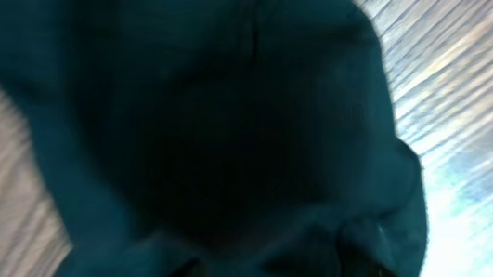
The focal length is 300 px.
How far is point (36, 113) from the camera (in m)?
0.166
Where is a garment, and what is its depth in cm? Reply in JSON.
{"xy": [205, 105], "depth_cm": 16.6}
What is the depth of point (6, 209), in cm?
18.4
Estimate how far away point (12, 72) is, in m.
0.162
